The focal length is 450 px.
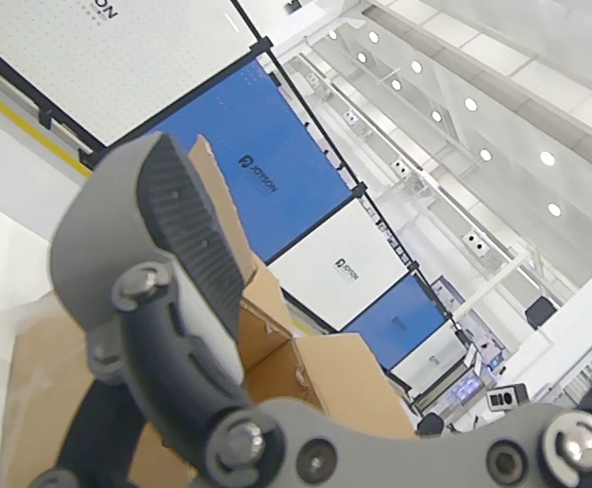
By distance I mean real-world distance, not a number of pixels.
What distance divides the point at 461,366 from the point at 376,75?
630.9 centimetres

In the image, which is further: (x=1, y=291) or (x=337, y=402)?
(x=337, y=402)

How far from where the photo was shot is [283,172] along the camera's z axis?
3.277 meters

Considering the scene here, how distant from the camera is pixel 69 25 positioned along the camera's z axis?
2221mm

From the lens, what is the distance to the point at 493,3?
6805 millimetres

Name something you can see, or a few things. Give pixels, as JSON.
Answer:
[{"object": "box", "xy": [72, 392]}]

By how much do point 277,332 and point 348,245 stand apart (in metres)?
3.396

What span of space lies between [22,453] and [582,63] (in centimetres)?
810.3

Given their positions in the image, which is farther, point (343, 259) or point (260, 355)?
point (343, 259)

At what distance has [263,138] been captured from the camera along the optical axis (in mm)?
3017

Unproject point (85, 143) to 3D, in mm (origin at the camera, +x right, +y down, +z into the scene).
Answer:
(-1131, -548, 2680)

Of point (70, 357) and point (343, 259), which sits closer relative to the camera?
point (70, 357)

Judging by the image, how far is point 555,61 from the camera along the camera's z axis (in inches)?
261.01

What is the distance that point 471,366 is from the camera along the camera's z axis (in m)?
6.919

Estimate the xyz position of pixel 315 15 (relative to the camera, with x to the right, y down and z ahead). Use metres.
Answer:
(0.283, -4.719, 8.921)

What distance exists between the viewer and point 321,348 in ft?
2.377

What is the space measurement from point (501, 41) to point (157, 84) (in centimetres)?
711.9

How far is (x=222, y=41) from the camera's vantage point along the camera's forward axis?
248.0 cm
